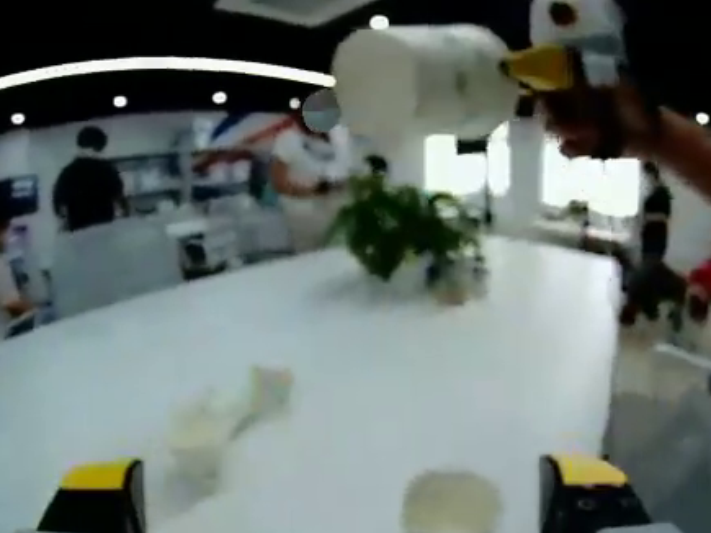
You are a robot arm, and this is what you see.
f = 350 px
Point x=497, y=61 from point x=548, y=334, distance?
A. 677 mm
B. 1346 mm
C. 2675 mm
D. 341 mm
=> A.
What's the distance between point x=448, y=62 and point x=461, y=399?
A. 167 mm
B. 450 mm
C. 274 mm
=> B.
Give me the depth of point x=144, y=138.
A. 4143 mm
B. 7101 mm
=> A.
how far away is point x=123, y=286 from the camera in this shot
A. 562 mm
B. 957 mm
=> B.
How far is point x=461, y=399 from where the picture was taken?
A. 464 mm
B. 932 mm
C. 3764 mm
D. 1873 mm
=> A.
